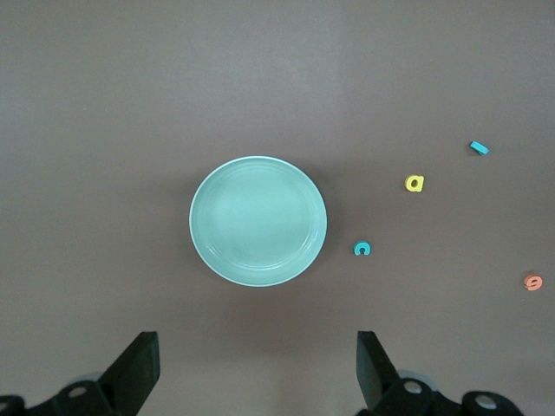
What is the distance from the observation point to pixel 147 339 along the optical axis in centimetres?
14.1

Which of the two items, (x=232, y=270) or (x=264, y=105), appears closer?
(x=264, y=105)

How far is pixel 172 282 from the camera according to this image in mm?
530

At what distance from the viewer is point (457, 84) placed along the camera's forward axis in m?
0.466

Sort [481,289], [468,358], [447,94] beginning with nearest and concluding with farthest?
[447,94] < [481,289] < [468,358]

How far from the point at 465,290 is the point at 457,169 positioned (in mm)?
206

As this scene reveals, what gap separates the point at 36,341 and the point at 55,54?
0.449m

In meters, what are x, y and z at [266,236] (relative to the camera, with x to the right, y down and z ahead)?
(-0.021, 0.037, 0.510)

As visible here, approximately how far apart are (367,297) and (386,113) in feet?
0.952

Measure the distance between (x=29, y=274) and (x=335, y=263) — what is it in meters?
0.476

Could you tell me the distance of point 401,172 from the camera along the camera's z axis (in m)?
0.496

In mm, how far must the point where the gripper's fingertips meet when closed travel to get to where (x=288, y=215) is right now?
344

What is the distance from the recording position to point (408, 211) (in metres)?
0.513

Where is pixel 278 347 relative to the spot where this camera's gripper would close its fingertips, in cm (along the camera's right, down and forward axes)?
(0.8, 16.9, 40.4)

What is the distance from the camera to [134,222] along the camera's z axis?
50.2 centimetres

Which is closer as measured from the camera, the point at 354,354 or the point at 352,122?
the point at 352,122

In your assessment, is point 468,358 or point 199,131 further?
point 468,358

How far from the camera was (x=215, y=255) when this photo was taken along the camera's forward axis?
0.505 metres

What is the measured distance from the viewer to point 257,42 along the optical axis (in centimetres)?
44.3

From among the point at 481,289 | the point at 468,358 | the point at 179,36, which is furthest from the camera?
the point at 468,358

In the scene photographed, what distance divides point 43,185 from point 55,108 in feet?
0.365

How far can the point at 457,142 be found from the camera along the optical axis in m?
0.487

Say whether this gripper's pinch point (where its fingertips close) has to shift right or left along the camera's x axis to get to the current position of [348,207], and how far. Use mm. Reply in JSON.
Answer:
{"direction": "right", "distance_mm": 113}

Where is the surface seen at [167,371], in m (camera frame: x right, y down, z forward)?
(-0.193, 0.274, 0.573)

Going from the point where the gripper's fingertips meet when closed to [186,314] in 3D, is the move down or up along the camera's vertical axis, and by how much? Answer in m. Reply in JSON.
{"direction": "down", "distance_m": 0.104}

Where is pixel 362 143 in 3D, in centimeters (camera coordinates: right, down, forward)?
(11.8, -9.8, 48.3)

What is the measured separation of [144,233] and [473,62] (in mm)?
530
